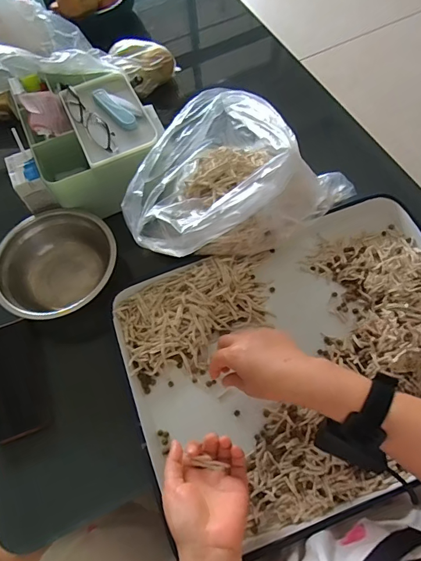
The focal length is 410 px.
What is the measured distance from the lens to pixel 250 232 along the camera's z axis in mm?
553

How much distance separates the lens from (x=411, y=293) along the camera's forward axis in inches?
21.02

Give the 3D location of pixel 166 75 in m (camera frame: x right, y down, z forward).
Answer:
(-0.083, -0.381, 0.754)

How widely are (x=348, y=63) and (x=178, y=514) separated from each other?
142.5 cm

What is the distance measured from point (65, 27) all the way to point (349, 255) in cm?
58.8

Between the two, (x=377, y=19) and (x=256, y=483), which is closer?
(x=256, y=483)

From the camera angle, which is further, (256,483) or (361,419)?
(256,483)

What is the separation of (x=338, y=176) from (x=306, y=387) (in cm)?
34.4

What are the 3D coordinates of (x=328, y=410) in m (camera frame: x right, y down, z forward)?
(0.114, 0.126, 0.394)

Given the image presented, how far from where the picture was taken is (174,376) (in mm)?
535

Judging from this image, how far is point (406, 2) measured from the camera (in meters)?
1.348

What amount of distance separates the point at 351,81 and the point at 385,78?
10.3cm

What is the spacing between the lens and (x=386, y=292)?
541 millimetres

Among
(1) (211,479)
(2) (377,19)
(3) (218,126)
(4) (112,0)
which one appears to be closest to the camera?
(1) (211,479)

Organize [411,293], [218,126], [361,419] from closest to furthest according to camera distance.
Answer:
[361,419] < [411,293] < [218,126]

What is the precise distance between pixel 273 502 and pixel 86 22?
95.5 cm

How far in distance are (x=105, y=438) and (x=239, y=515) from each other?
25.0cm

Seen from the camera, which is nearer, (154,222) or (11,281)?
(154,222)

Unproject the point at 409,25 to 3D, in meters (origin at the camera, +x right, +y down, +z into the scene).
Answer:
(0.664, -0.852, 1.355)

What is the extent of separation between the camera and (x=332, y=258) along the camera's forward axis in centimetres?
58.8

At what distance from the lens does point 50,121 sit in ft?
1.964

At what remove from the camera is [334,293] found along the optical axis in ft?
1.856

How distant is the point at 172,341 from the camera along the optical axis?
53.7cm
